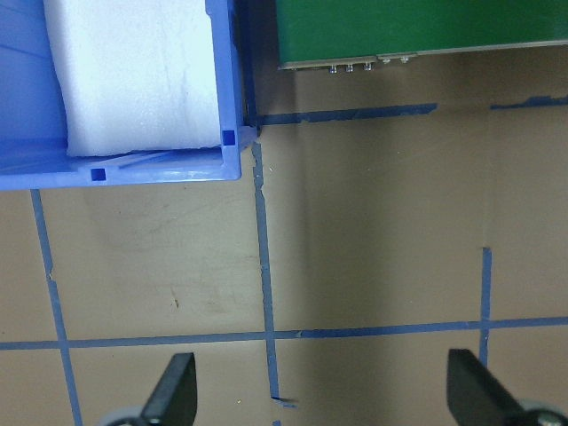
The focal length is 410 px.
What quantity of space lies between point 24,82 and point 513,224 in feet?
1.59

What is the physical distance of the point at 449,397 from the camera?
145 millimetres

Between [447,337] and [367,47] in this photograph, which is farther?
[447,337]

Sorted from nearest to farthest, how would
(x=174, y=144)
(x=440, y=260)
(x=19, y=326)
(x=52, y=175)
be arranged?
(x=52, y=175) → (x=174, y=144) → (x=440, y=260) → (x=19, y=326)

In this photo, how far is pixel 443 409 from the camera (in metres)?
0.48

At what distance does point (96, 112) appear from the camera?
15.27 inches

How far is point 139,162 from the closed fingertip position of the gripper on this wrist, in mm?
233

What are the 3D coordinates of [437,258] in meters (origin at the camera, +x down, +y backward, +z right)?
(0.048, -0.445, 0.163)

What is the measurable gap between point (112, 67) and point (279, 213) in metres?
0.21

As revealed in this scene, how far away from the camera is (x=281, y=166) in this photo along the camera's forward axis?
0.43 m

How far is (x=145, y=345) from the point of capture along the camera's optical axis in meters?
0.48

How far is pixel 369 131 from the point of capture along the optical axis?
418mm

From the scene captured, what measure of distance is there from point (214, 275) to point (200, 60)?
0.22 m

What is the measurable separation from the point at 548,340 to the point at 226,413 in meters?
0.38

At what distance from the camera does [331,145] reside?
422 millimetres

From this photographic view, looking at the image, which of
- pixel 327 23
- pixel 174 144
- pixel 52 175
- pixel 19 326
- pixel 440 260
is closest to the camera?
pixel 52 175

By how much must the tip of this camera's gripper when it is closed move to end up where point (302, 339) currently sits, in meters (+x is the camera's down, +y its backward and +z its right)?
(0.085, -0.309, 0.006)

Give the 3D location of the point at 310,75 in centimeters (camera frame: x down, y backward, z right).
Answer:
(-13.8, -40.8, 2.4)

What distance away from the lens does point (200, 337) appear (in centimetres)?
47.3

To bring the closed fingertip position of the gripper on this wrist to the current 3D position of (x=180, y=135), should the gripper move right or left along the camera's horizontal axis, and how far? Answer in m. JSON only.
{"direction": "left", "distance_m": 0.113}

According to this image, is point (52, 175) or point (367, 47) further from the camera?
point (367, 47)

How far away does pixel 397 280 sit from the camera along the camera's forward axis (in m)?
0.45

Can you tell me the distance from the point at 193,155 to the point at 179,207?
0.293 feet

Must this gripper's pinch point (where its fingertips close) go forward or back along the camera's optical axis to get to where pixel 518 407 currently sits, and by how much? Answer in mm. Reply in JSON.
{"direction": "back", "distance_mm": 49}

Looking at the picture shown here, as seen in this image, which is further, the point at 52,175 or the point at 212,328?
the point at 212,328

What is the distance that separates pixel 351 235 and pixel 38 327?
0.37 meters

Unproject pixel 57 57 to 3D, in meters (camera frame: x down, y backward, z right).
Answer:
(-0.145, -0.378, -0.211)
